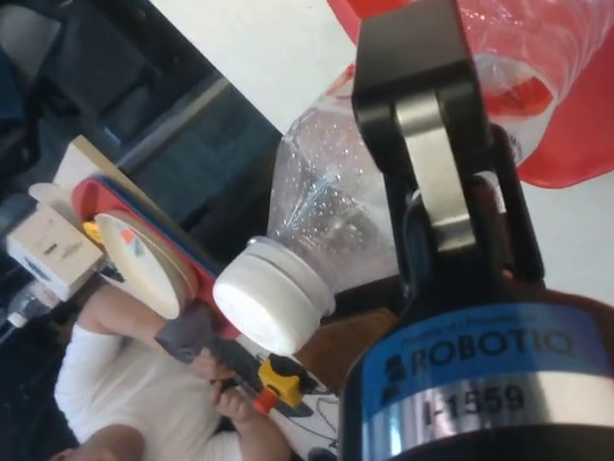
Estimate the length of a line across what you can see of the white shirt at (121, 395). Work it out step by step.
Physical size ≈ 41.4 cm
Edges: (59, 376), (217, 424)
Apparent size = √((217 − 59)² + (424 − 376)²) = 165 px
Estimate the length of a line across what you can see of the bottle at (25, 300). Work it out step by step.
Physical size ≈ 6.8 cm
Edges: (18, 292), (39, 317)
Apparent size = √((39 − 18)² + (317 − 292)²) = 33 px
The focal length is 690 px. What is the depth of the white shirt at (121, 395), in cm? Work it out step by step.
Depth = focal length × physical size ÷ apparent size = 690 × 41.4 ÷ 165 = 173.1 cm
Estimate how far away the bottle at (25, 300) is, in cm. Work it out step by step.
Depth = focal length × physical size ÷ apparent size = 690 × 6.8 ÷ 33 = 142.2 cm
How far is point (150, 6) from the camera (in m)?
1.37
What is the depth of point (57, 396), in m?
1.70
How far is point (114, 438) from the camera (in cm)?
169.1
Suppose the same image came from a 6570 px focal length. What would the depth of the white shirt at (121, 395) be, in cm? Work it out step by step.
Depth = focal length × physical size ÷ apparent size = 6570 × 41.4 ÷ 165 = 1648.5 cm
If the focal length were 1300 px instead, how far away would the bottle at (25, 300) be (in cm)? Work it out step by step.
Depth = focal length × physical size ÷ apparent size = 1300 × 6.8 ÷ 33 = 267.9 cm
